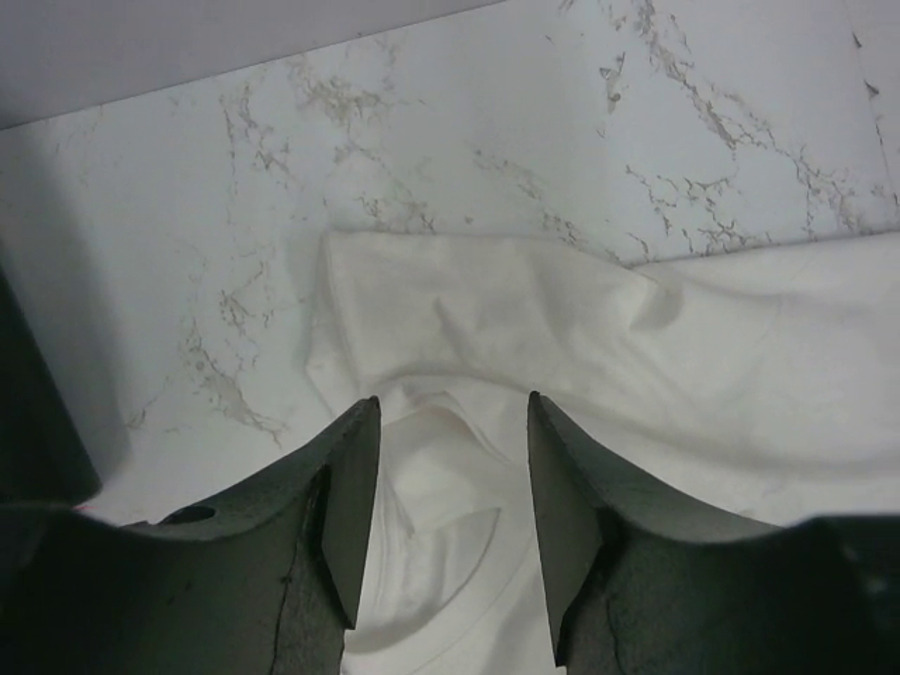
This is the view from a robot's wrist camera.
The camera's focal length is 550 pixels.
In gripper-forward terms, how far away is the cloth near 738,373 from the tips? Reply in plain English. The forward offset of the cloth near 738,373 from the gripper's fingertips along the approach axis is 84 mm.
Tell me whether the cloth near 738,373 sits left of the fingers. No
